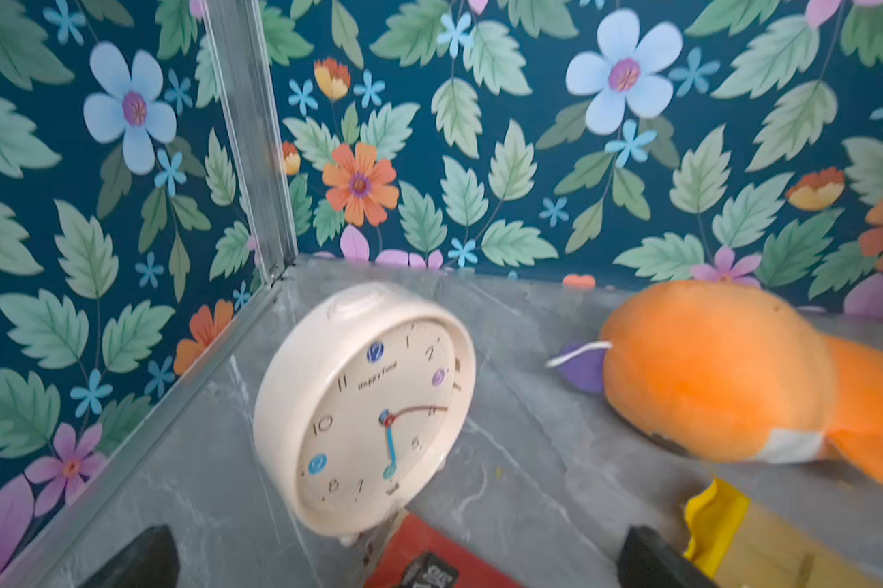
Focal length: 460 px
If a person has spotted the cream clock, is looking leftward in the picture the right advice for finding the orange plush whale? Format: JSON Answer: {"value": "no"}
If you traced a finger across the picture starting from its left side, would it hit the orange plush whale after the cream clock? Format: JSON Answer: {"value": "yes"}
